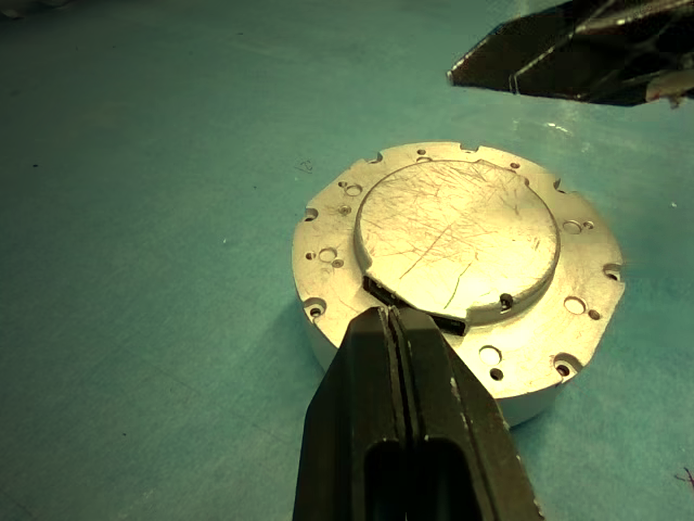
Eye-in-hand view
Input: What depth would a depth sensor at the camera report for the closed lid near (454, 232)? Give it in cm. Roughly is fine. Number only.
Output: 12
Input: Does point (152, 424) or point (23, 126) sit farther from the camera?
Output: point (23, 126)
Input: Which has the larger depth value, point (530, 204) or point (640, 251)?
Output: point (640, 251)
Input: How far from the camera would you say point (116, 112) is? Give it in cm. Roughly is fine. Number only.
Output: 27
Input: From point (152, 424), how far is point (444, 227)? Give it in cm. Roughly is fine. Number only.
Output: 11
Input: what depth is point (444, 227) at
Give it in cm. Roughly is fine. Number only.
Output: 12
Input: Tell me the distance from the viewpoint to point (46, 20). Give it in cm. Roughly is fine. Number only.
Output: 37
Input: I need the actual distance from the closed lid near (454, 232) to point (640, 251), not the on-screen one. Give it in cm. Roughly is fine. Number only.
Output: 12
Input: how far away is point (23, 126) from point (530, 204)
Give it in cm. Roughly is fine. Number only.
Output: 29
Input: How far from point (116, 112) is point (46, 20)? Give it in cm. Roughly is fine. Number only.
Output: 19
